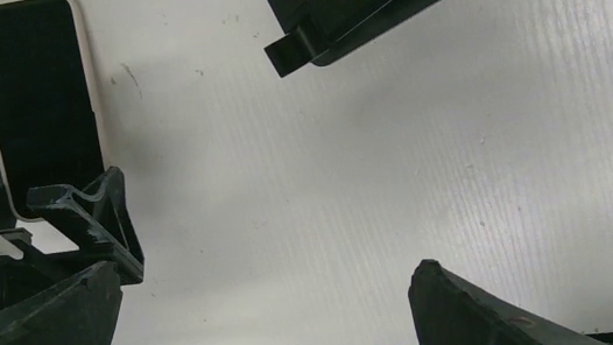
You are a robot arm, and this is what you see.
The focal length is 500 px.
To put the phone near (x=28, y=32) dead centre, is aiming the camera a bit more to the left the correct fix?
Yes
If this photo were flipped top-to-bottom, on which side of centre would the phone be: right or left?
Left
